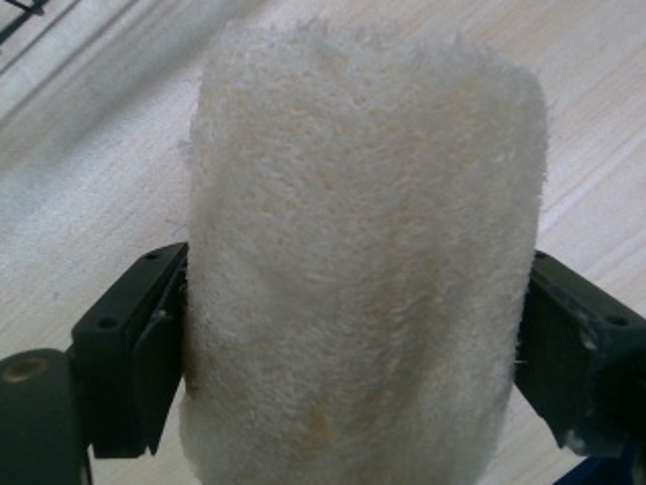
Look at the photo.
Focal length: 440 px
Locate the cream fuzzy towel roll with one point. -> (365, 251)
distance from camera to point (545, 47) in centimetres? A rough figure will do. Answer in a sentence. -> Point (545, 47) sits about 12 cm away.
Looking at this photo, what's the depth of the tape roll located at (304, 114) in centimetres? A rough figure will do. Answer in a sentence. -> There isn't a tape roll in this view.
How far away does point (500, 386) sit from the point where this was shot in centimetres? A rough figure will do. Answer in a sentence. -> The camera is 8 cm from point (500, 386).
